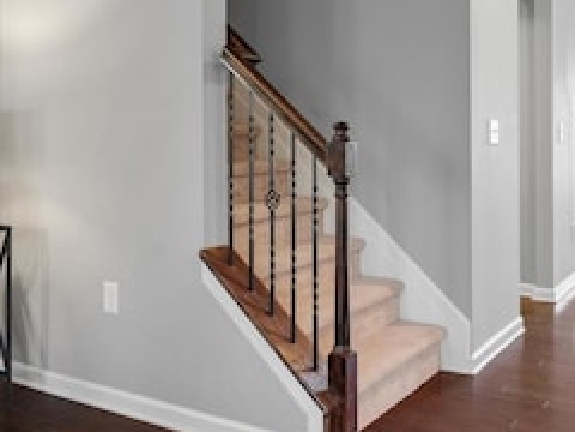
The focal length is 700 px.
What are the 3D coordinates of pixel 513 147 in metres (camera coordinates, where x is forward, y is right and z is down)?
(3.95, 1.33, -0.40)

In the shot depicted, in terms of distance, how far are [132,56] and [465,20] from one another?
1.57m

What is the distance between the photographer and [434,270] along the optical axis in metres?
3.56

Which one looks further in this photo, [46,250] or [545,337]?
[545,337]

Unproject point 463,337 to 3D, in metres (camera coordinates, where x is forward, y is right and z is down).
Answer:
(3.50, 0.88, 0.59)

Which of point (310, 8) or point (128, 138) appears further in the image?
point (310, 8)

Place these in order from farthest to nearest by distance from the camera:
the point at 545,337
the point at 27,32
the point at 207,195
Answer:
the point at 545,337 > the point at 27,32 > the point at 207,195

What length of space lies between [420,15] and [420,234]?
1.12 meters

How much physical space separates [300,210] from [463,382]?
1.21m

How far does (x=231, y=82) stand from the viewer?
2.86 meters

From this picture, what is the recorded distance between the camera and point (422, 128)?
350cm

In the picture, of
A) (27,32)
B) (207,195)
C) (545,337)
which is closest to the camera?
(207,195)

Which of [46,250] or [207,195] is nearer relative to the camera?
[207,195]

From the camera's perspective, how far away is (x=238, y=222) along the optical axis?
11.3 feet

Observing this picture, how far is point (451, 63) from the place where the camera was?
11.0ft

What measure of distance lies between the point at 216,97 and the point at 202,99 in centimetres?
8

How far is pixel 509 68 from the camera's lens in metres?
3.81

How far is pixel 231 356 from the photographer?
278 centimetres

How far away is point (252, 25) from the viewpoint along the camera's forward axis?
4.13m

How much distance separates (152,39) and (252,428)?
1.57m

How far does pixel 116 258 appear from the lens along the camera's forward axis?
313 centimetres

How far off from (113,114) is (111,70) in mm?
186

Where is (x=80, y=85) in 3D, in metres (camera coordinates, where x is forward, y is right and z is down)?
(3.20, -0.91, -0.60)
